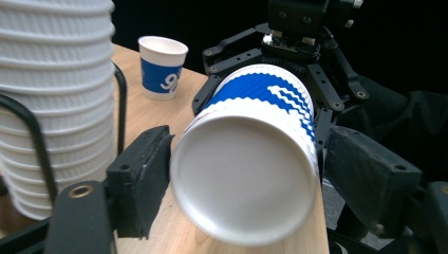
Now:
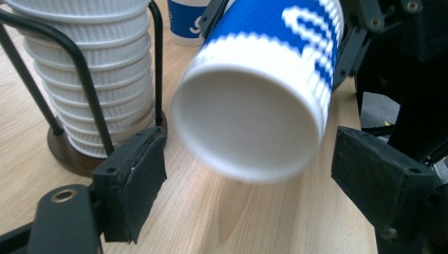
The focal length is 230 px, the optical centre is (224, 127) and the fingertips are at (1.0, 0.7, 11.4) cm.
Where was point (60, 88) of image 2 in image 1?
[11, 151]
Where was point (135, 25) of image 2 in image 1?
[98, 94]
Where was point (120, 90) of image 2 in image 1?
[77, 153]
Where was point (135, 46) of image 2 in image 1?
[96, 111]
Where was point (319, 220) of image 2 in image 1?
out of view
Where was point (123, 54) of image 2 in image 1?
[82, 120]
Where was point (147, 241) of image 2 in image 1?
out of view
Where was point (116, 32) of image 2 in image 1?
[77, 101]
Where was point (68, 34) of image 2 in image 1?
[25, 103]
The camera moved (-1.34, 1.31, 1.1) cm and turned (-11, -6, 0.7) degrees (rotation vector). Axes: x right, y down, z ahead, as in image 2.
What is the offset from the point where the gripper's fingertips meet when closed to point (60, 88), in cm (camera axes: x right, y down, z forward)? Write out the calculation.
Match in image 1: (11, 151)
Lens distortion: small
With the camera's turn undone = (11, 151) rotated by (11, 6, -0.7) degrees = (52, 109)
Disparity in y = 109 - 88 = 21 px
Pixels from centre = 109 - 127 = -18 px
Depth = (focal length * move down - pixels from centre * move ahead) / disparity = (230 * 1.31 - (-18) * 1.1) / 21 = (301.3 - (-19.8)) / 21 = 321.1 / 21 = 15.3 cm
Right of the camera = (x - centre x) * depth / focal length = (60 - 224) * 15.3 / 230 = -10.9 cm
Down from the camera = (y - centre y) * depth / focal length = (88 - 127) * 15.3 / 230 = -2.6 cm
Offset = (right, down, depth) - fingertips = (-10.9, -2.6, 15.3) - (1.0, 0.7, 11.4) = (-11.9, -3.3, 3.9) cm
Between the fingers? no
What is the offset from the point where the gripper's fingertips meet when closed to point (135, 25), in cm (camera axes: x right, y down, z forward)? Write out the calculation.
Match in image 1: (98, 94)
Lens distortion: small
With the camera's turn undone = (98, 94) rotated by (11, 6, -0.7) degrees = (122, 51)
Disparity in y = 51 - 25 = 26 px
Pixels from centre = 51 - 127 = -76 px
Depth = (focal length * move down - pixels from centre * move ahead) / disparity = (230 * 1.31 - (-76) * 1.1) / 26 = (301.3 - (-83.6)) / 26 = 384.9 / 26 = 14.8 cm
Right of the camera = (x - centre x) * depth / focal length = (135 - 224) * 14.8 / 230 = -5.7 cm
Down from the camera = (y - centre y) * depth / focal length = (25 - 127) * 14.8 / 230 = -6.6 cm
Offset = (right, down, depth) - fingertips = (-5.7, -6.6, 14.8) - (1.0, 0.7, 11.4) = (-6.7, -7.3, 3.4) cm
Between the fingers? no
